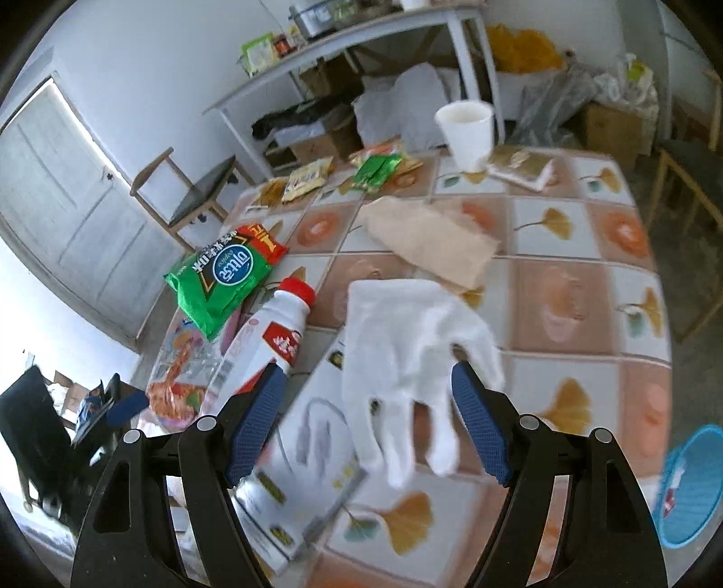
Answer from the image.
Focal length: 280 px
Q1. What depth would a depth sensor at the camera report for the surface at (398, 462)? Give it in centimeters.
A1. 15.4

Q2. The surface at (264, 410) is how far from the surface at (218, 167)? Give it in centimeters.
A2. 151.8

Q3. Work out how far the surface at (302, 139) is from the surface at (346, 302). Give it in centimeters.
A3. 118.8

Q4. Report the depth value at the surface at (572, 321). Give it in centimeters.
A4. 18.4

Q5. Estimate the distance that separates the surface at (398, 462) and the surface at (200, 336). Give it in centimeters.
A5. 29.8

Q6. Estimate the distance from the camera to the surface at (346, 302). Give it in centimeters.
A6. 28.2

